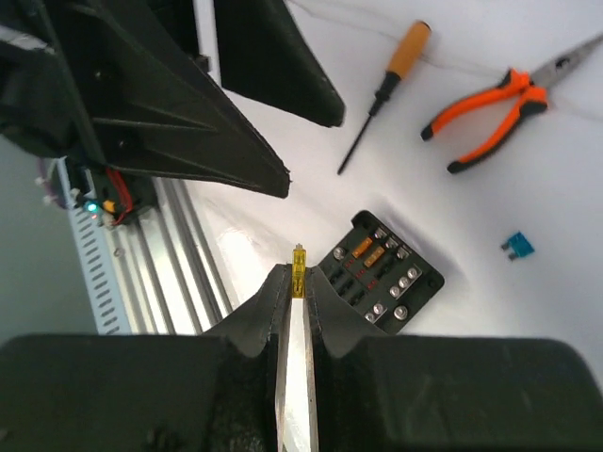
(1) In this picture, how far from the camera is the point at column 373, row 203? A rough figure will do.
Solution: 34 cm
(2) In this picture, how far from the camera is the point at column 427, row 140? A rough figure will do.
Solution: 33 cm
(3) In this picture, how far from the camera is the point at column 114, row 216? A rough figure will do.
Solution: 41 cm
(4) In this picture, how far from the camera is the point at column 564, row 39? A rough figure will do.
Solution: 32 cm
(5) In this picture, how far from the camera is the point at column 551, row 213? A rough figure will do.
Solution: 29 cm
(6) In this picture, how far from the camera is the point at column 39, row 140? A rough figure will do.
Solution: 34 cm
